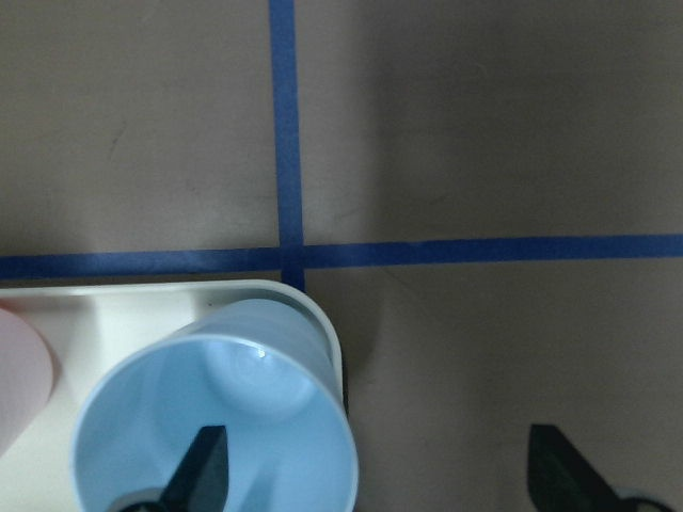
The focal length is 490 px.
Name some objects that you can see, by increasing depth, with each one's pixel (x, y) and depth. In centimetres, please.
- pink cup: [26, 366]; 19.1 cm
- white tray: [90, 330]; 21.0 cm
- light blue cup: [260, 369]; 21.3 cm

